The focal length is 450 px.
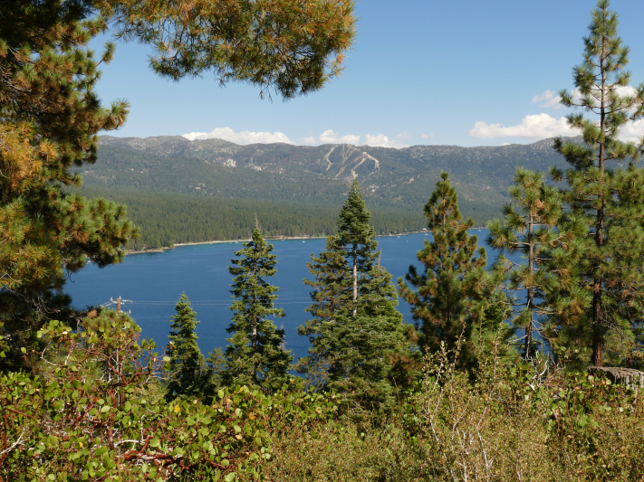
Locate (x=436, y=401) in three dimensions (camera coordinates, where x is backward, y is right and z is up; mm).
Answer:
(-2991, 758, -1063)

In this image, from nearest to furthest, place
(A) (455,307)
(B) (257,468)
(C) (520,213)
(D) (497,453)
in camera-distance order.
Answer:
(D) (497,453), (B) (257,468), (C) (520,213), (A) (455,307)

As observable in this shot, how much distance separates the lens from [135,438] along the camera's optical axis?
2812 mm

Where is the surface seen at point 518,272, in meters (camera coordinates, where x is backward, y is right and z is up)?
(-9.17, 4.01, -0.65)

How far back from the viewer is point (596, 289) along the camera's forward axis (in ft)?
32.3

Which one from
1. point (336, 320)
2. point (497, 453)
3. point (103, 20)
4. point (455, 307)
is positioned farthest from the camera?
point (336, 320)

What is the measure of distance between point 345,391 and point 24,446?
1340 cm

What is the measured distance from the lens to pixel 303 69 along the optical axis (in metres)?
4.28

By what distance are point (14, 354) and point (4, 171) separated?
252cm

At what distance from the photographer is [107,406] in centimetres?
243

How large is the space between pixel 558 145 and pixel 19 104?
411 inches

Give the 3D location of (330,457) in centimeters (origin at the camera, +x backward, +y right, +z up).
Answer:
(-320, 6, -153)

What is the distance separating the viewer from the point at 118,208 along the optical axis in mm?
7382

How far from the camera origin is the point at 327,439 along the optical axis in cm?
366

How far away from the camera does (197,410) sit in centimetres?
311

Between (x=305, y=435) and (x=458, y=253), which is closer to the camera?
(x=305, y=435)

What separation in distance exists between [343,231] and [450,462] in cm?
1641

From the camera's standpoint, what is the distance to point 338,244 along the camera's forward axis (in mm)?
19196

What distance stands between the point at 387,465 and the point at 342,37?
3357mm

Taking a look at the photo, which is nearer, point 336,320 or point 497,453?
point 497,453

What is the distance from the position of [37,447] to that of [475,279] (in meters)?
9.40

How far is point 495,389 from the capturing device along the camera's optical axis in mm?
2804
